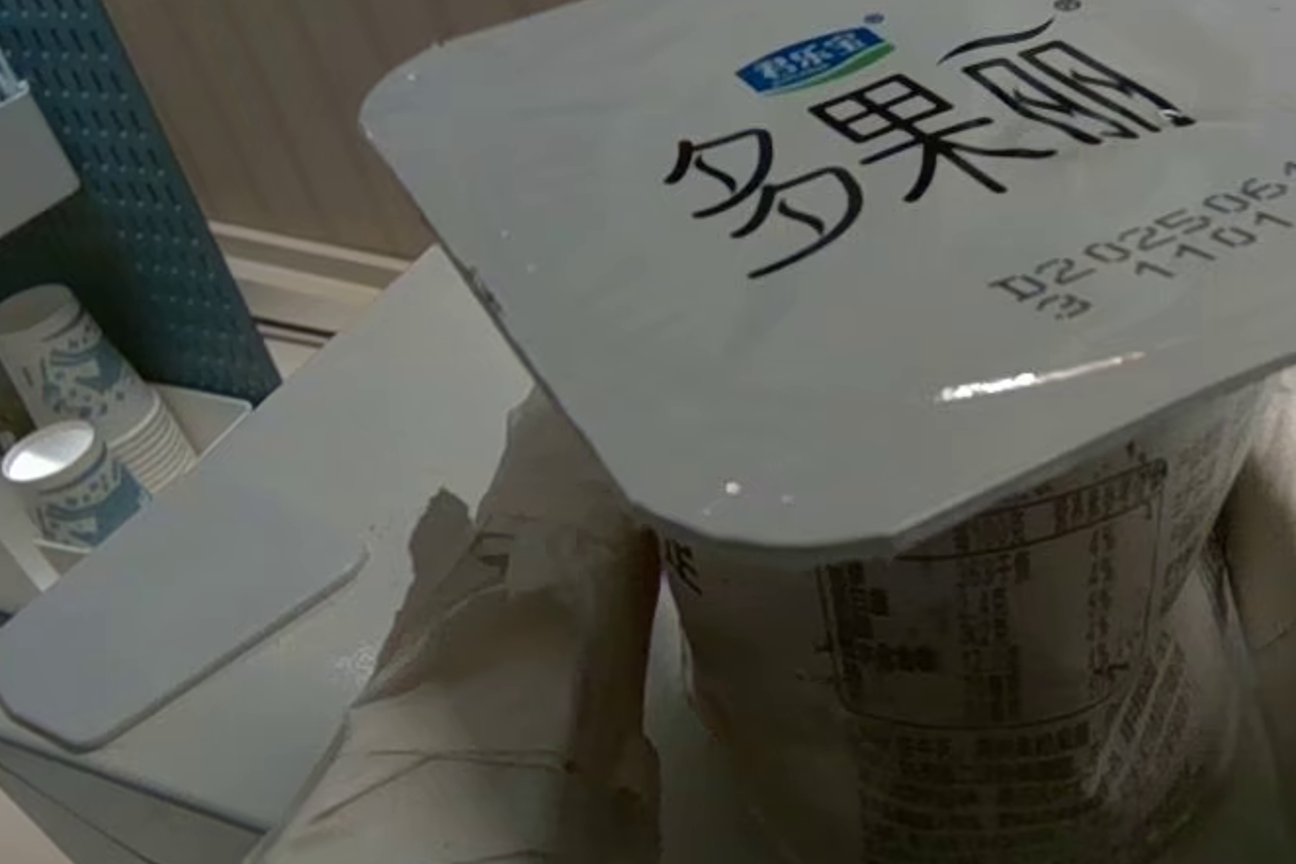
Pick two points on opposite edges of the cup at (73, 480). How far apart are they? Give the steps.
Actual span ~ 5.3 cm
Edges: (34, 512), (109, 452)
Span in pixels = sqrt((109 - 34)**2 + (512 - 452)**2) = 96 px
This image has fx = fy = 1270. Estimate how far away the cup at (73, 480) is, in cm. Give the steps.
Depth = focal length * actual span / span in pixels = 1270 * 5.3 / 96 = 70.1 cm
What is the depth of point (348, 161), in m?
1.039
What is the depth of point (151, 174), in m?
0.711
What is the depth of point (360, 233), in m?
1.096
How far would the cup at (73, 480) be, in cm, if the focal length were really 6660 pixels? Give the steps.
Depth = focal length * actual span / span in pixels = 6660 * 5.3 / 96 = 367.7 cm
